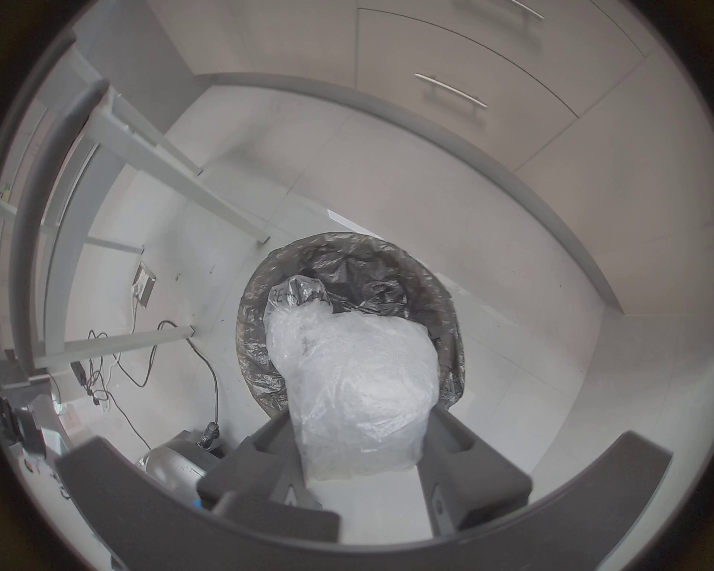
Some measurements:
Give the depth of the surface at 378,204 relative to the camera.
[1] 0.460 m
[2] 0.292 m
1
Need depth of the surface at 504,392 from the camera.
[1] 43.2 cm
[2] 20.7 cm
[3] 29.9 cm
1
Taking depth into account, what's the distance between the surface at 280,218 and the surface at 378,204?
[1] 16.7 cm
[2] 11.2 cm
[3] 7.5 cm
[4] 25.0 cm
4
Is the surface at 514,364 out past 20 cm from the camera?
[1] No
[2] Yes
2
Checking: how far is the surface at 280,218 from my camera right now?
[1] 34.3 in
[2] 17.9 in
2
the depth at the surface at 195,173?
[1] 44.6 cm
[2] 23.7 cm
1
